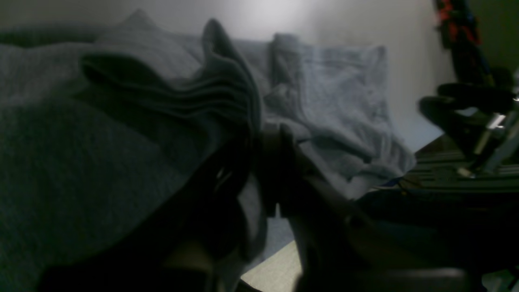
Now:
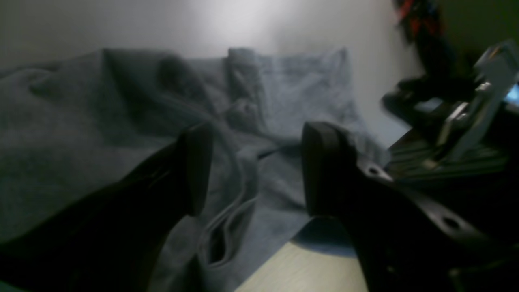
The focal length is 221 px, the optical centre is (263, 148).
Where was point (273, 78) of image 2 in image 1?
[313, 67]
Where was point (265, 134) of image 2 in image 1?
[302, 121]
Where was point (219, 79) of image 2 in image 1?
[263, 62]
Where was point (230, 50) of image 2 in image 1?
[276, 35]
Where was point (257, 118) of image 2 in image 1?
[296, 105]
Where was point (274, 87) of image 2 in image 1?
[313, 76]
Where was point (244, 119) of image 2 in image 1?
[283, 105]
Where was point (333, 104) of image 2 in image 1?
[366, 100]
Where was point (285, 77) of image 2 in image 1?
[324, 68]
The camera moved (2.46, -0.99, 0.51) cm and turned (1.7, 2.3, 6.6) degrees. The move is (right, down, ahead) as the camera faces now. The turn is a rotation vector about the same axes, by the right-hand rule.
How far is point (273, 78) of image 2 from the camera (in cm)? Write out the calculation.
In image 1: (313, 67)
Lens distortion: small
With the camera's turn undone = (313, 67) rotated by (-1.7, -2.3, -6.6) degrees = (294, 70)
Shift in x = 294 - 273 = 21 px
Pixels from centre = 294 - 263 = 31 px
Depth = (focal length * move right - pixels from centre * move ahead) / shift = (221 * 2.46 - 31 * 0.51) / 21 = (543.66 - 15.81) / 21 = 527.85 / 21 = 25.1 cm
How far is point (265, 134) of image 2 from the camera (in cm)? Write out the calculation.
In image 1: (302, 121)
Lens distortion: small
With the camera's turn undone = (302, 121) rotated by (-1.7, -2.3, -6.6) degrees = (290, 124)
Shift in x = 290 - 265 = 25 px
Pixels from centre = 290 - 263 = 27 px
Depth = (focal length * move right - pixels from centre * move ahead) / shift = (221 * 2.46 - 27 * 0.51) / 25 = (543.66 - 13.77) / 25 = 529.89 / 25 = 21.2 cm
